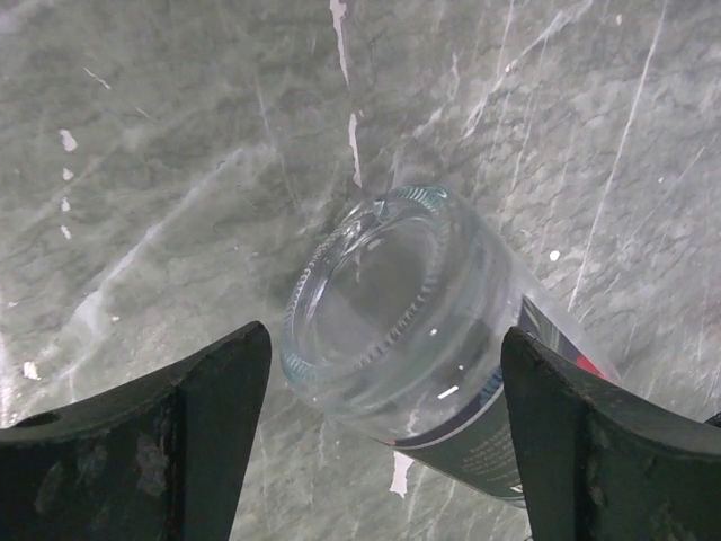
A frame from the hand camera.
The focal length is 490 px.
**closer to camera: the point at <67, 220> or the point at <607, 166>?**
the point at <67, 220>

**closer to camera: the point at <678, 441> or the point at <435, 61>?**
the point at <678, 441>

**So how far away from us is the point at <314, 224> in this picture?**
approximately 21.1 cm

